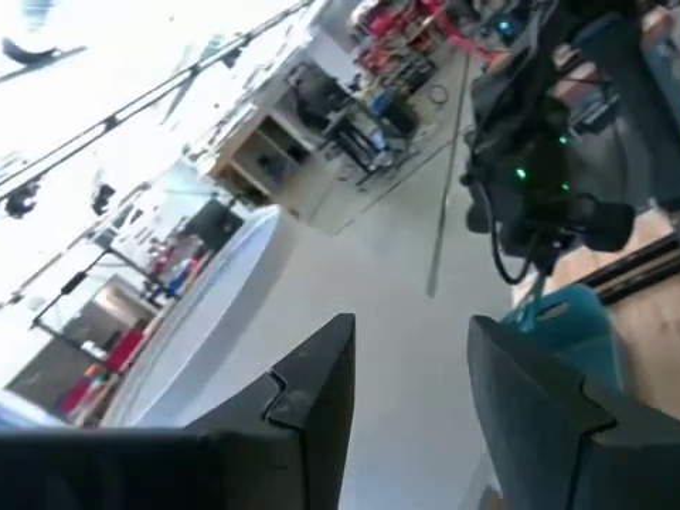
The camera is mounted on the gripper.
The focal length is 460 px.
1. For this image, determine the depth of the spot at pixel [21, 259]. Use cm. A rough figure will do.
433 centimetres
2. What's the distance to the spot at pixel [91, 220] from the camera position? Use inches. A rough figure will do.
184 inches
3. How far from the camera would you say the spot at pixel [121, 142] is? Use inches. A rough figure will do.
190 inches
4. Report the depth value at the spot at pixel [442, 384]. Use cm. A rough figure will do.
31 centimetres
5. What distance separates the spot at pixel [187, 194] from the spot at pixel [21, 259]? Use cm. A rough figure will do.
168 centimetres
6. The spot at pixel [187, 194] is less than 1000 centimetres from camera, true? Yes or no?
yes
